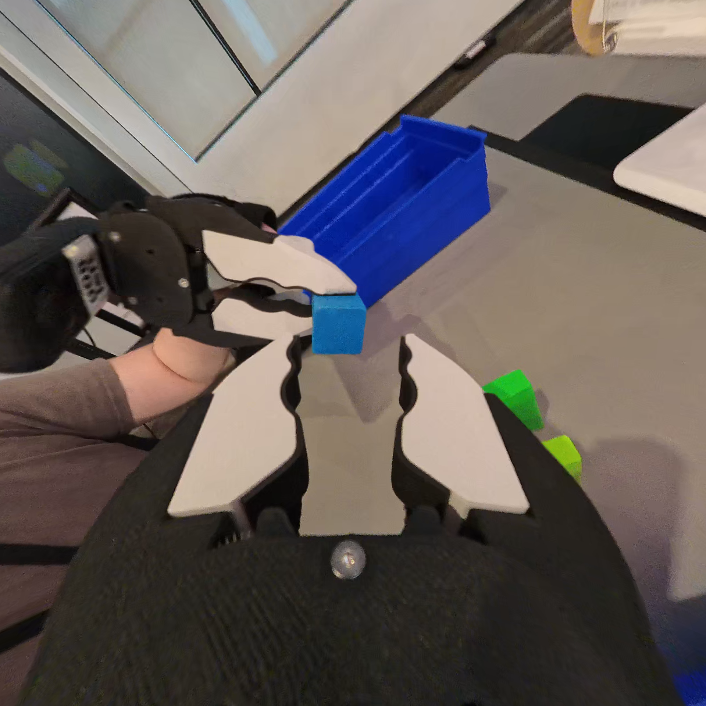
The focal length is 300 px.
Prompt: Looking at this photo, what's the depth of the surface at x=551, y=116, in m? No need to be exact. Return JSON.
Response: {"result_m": 0.43}

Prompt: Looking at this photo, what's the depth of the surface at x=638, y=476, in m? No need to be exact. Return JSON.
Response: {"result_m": 0.21}

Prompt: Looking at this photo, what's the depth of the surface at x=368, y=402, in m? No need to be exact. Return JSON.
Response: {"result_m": 0.37}

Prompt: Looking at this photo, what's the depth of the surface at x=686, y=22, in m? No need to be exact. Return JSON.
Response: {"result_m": 0.20}

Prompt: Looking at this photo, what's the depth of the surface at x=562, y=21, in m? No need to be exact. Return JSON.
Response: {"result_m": 1.88}

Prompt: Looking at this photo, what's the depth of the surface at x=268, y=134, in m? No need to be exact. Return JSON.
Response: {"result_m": 2.32}

